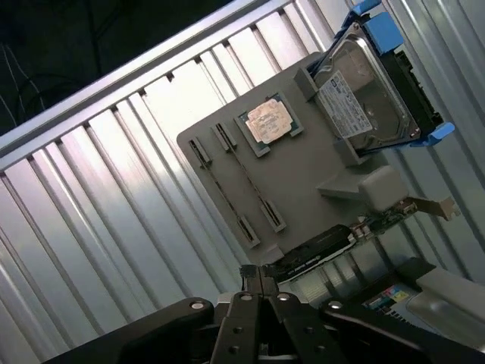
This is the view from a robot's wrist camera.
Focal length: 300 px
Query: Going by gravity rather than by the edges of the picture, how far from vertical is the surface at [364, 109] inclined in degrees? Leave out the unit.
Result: 1
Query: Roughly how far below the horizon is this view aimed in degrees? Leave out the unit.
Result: 88
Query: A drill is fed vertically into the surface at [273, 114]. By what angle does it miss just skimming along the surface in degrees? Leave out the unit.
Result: 89
